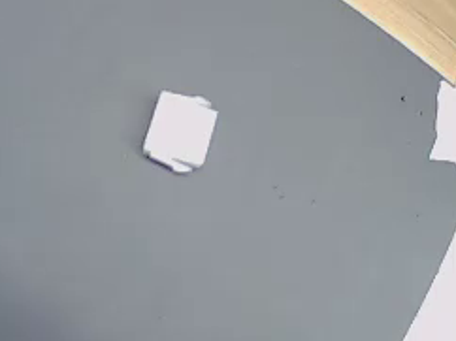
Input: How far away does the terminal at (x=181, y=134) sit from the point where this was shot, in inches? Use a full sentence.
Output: The terminal at (x=181, y=134) has a depth from the camera of 8 in.
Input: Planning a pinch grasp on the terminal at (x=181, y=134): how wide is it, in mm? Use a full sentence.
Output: The breadth of the terminal at (x=181, y=134) is about 25 mm.
